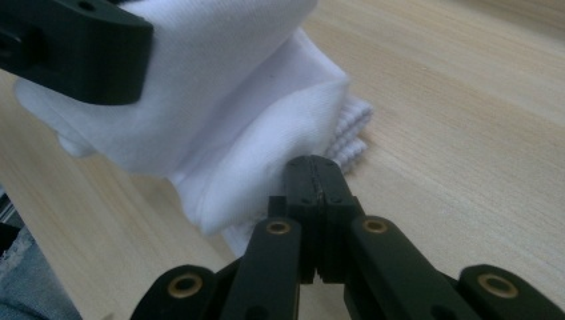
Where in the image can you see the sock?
(220,120)

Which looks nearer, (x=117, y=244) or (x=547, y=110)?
(x=547, y=110)

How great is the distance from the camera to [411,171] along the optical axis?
120mm

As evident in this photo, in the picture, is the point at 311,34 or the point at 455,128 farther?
the point at 311,34

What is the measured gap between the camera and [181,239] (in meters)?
0.138

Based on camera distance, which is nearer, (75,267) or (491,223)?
(491,223)

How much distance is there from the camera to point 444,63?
13.0cm

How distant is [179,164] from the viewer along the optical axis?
0.304ft

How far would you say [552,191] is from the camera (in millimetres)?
105

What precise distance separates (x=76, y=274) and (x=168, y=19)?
148mm

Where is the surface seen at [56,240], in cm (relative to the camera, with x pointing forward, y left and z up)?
(15.8, 12.4, -4.4)

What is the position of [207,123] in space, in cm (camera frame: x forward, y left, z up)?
(8.9, 2.3, 1.1)

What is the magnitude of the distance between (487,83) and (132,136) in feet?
0.455

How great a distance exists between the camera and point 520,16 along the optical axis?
12.7 centimetres

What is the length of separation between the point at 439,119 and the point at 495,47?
0.041 metres

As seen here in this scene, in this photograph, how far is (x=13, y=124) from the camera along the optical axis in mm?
196

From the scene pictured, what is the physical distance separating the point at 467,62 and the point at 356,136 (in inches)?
2.38

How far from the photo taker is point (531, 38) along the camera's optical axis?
0.402 feet
